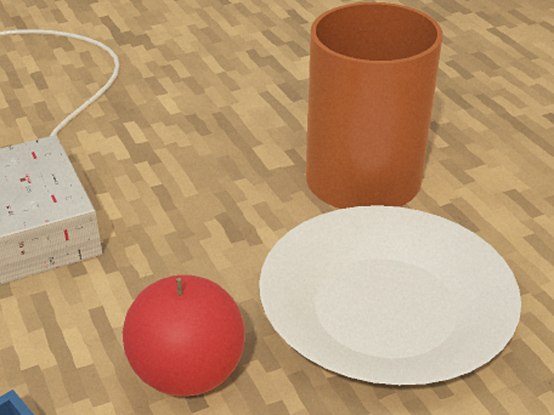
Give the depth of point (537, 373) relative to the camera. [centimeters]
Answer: Approximately 46.0 cm.
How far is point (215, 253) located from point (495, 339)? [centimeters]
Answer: Around 17.4 cm, point to point.
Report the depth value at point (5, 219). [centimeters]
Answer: Around 50.1 cm.
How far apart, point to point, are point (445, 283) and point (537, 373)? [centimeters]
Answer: That's roughly 7.4 cm.
